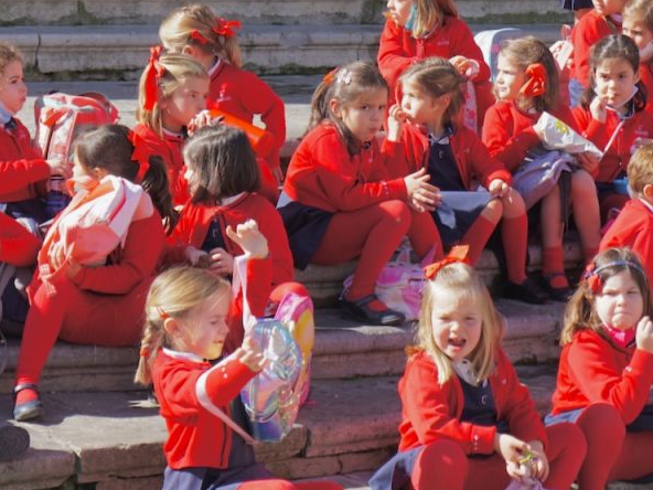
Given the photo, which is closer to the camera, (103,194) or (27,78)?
(103,194)

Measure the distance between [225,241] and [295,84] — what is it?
3.15 m

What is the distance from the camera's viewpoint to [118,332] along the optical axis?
18.1 ft

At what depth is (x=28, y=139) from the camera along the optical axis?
601cm

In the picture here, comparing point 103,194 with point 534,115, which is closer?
point 103,194

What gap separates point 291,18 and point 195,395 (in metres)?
5.03

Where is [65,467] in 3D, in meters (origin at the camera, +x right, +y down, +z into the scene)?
(-0.80, 0.68, 4.91)

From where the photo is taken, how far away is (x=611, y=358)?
5518 mm

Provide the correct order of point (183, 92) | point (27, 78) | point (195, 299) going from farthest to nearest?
point (27, 78), point (183, 92), point (195, 299)

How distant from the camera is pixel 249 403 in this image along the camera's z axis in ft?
15.5

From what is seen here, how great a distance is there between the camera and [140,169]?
565 centimetres

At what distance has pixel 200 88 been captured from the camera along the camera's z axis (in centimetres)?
603

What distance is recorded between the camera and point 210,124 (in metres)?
6.02

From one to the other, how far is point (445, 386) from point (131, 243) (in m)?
1.20

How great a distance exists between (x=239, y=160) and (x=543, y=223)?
1.58 metres

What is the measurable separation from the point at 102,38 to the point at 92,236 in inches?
126

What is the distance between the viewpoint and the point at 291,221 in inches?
243

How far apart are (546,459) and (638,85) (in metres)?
2.67

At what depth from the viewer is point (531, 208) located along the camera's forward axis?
6.69 m

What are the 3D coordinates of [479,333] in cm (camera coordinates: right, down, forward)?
(49, 28, 514)

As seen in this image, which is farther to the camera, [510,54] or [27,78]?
[27,78]

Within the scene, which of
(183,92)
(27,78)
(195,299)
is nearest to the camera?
(195,299)

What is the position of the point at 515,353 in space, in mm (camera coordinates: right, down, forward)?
(746, 429, 6378)
